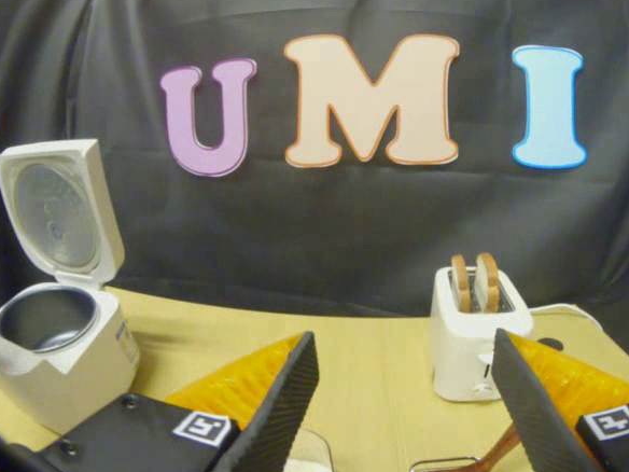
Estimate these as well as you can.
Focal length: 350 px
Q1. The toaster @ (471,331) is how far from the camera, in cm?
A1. About 38.8 centimetres.

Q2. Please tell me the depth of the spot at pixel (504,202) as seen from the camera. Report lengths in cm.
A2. About 65.5 centimetres.

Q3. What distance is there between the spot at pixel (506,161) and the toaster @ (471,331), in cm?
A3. About 45.8 centimetres.

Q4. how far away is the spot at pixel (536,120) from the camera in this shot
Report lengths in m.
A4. About 0.588 metres.

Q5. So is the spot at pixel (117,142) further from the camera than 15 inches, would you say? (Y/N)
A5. Y.

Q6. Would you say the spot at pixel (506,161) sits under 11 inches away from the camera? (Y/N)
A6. N.

